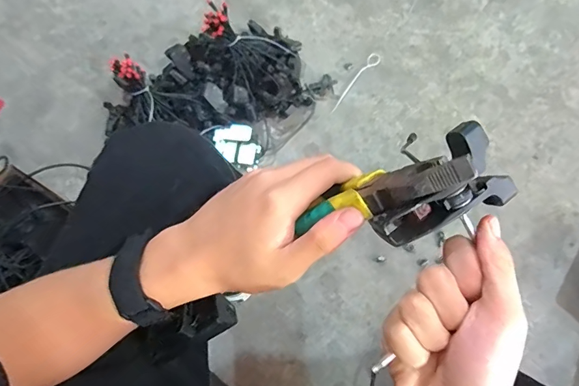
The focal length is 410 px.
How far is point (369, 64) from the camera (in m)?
0.953
